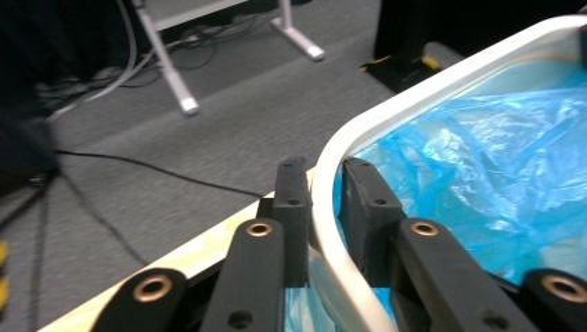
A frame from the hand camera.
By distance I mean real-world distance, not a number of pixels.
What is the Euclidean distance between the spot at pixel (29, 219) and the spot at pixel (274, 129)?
about 103.7 cm
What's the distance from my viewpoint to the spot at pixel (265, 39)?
about 178.8 cm
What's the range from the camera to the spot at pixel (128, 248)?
about 107.9 cm
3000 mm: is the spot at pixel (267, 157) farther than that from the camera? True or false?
false
